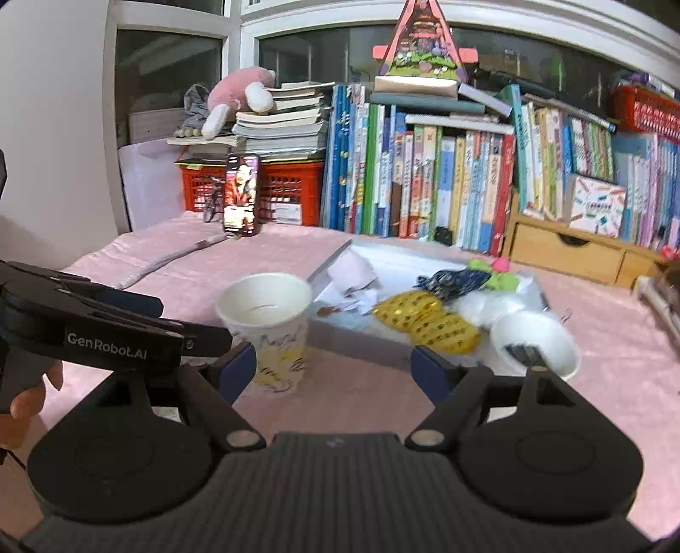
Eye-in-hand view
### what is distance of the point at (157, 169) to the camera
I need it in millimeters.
634 millimeters

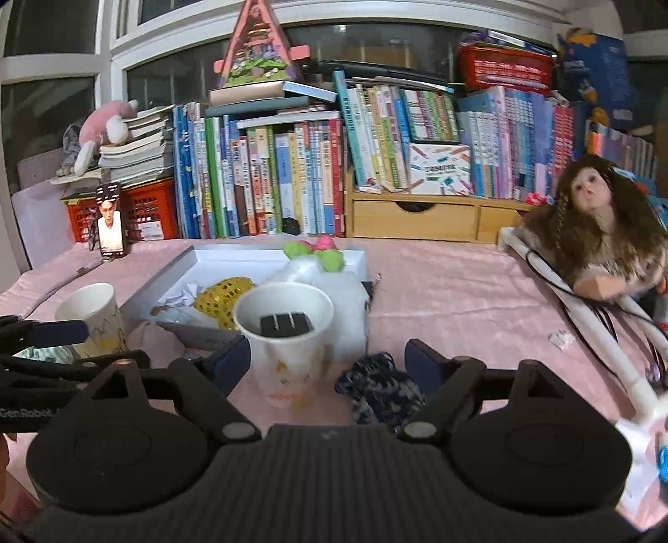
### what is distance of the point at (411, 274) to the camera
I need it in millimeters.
451 millimeters

